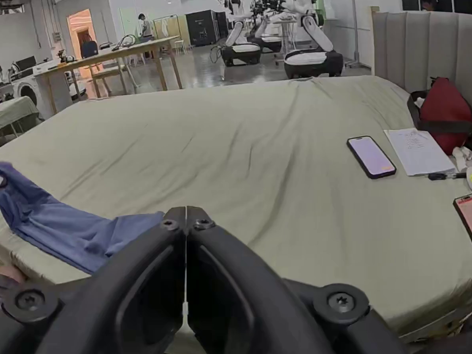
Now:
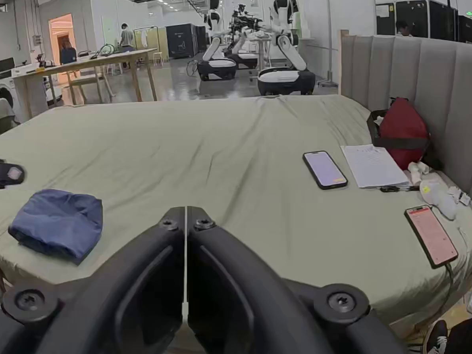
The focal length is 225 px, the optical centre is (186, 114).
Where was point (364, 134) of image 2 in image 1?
[406, 117]
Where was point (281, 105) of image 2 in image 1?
[316, 87]
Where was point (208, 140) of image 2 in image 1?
[244, 128]
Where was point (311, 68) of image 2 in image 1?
[338, 48]
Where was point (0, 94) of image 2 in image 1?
[23, 92]
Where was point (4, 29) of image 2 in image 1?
[22, 29]
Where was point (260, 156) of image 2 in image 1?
[301, 143]
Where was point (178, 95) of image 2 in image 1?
[202, 83]
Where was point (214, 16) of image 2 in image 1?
[235, 0]
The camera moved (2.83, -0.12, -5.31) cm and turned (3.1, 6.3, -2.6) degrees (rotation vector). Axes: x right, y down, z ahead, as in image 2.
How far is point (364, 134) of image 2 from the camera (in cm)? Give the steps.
Same point in image 1: (406, 117)
Lens distortion: too large to triangulate
Estimated depth ~ 62.8 cm
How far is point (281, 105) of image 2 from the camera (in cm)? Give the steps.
Same point in image 1: (316, 87)
Lens distortion: too large to triangulate
Estimated depth ~ 105.4 cm
